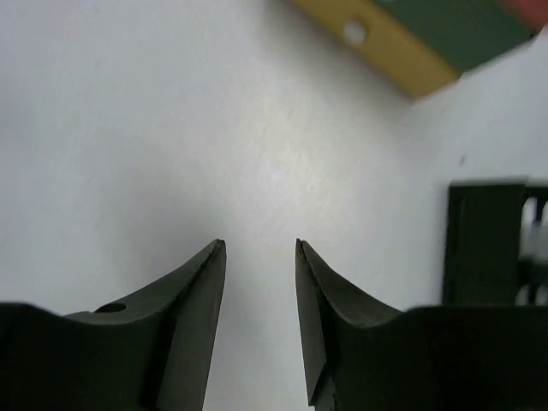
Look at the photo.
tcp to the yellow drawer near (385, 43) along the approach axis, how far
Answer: Ignoring sideways offset, the yellow drawer near (385, 43) is ahead of the fingertips along the tool axis by 20.4 centimetres.
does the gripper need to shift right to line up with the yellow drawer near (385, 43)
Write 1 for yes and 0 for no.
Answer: 1
